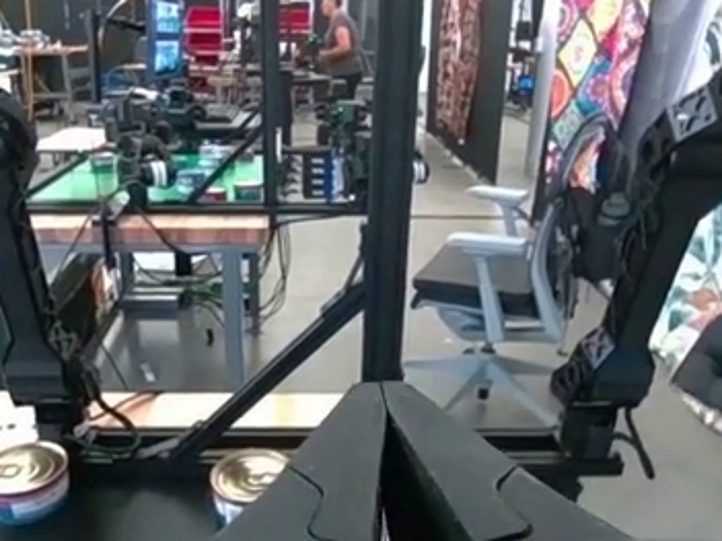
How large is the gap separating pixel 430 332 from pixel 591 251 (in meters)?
1.163

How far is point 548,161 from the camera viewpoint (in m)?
4.705

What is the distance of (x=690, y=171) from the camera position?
0.573 metres

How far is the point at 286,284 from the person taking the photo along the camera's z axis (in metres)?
3.497

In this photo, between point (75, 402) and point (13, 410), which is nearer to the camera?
point (75, 402)

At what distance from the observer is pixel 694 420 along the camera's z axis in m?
2.535

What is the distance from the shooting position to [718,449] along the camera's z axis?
2363 mm

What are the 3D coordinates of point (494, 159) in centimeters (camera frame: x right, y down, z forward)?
(106.0, -88.6, 545.3)

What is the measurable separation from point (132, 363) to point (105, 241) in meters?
1.047

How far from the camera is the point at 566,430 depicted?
0.785 metres

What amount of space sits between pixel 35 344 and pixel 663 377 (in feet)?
9.192

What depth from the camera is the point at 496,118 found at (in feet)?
18.234

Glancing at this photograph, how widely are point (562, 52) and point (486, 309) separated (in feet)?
9.753

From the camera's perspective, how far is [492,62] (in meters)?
5.527

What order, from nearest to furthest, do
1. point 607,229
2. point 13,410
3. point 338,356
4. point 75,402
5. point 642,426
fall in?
point 75,402
point 13,410
point 607,229
point 642,426
point 338,356

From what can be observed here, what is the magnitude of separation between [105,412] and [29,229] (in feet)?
0.927

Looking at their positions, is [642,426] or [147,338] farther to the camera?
[147,338]

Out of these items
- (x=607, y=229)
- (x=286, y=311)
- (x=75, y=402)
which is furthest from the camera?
(x=286, y=311)

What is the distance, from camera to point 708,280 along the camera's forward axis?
9.338 ft

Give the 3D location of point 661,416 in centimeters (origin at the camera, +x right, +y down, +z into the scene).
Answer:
(113.4, 55.6, 255.7)

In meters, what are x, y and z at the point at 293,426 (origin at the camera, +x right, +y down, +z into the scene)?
(-0.084, 0.191, 0.802)

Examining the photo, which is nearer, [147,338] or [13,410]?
[13,410]

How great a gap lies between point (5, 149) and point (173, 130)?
5.934 ft
